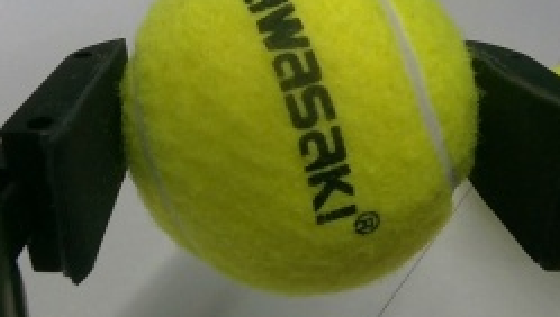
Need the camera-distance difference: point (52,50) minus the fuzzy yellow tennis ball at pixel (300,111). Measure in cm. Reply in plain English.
13.3 cm more distance.
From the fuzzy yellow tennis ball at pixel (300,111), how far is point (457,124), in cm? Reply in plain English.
It's about 2.6 cm.
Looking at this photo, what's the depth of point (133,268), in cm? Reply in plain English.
I'd estimate 15.9 cm.
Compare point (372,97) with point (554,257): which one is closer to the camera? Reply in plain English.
The nearer one is point (372,97).
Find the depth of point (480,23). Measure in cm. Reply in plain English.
It's 25.9 cm away.
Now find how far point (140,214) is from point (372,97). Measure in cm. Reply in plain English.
It's about 12.5 cm.
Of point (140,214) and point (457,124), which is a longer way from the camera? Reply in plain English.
Point (140,214), by depth.
